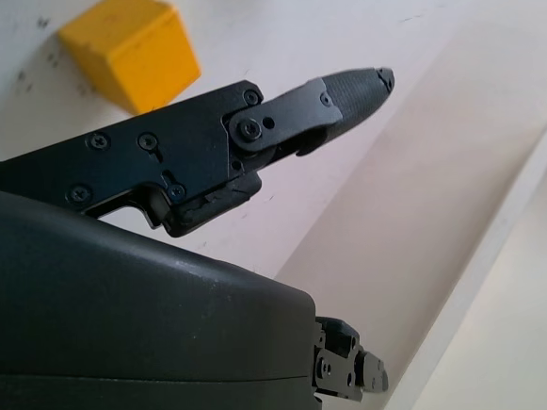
Point 329,228 to the yellow block at 131,48, how far, in millimetres?
595 mm

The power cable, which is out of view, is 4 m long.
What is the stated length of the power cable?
The stated length of the power cable is 4 m.

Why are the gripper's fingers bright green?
The gripper's fingers are not green; they are black.

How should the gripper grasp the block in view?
By two opposite flat sides, gently.

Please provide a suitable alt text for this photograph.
A black robotic gripper is positioned over a pale surface with a block resting on it.

Does point 499,66 or the yellow block at 131,48 sit farther from the camera?
point 499,66

